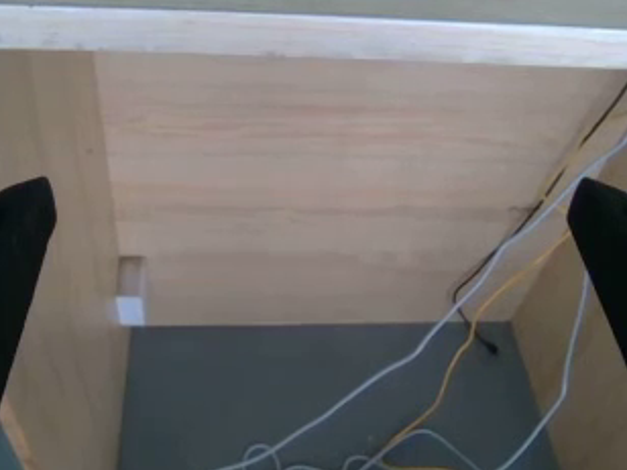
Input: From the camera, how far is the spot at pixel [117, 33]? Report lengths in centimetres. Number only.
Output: 23.1
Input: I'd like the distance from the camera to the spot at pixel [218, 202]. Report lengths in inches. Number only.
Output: 39.3
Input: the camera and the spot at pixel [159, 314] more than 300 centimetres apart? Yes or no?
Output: No.
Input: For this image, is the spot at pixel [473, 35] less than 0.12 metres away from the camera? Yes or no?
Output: No.
